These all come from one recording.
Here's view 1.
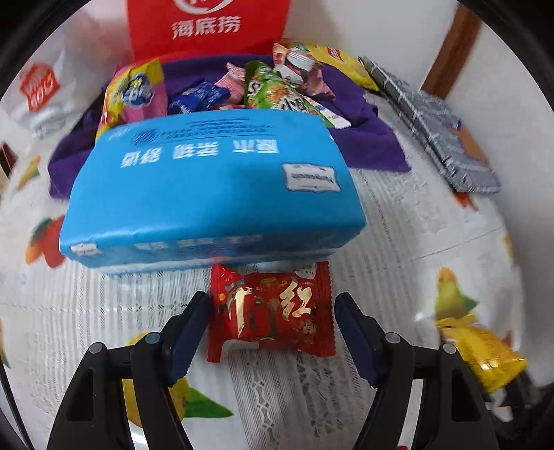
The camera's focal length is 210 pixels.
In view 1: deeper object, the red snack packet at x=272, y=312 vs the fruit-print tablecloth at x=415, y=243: The fruit-print tablecloth.
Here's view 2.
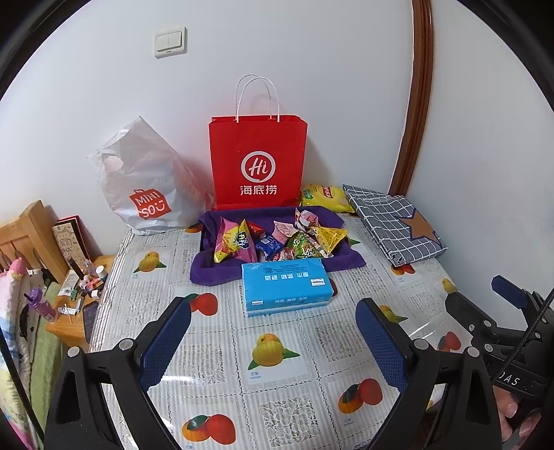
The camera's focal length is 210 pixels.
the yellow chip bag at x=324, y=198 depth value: 62.8 cm.
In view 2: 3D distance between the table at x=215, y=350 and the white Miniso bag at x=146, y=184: 37.4 cm.
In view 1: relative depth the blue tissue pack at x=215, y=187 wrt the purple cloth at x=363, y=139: -7.3 cm.
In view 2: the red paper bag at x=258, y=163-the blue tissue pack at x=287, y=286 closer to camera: The blue tissue pack.
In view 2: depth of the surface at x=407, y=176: 68.3 cm.
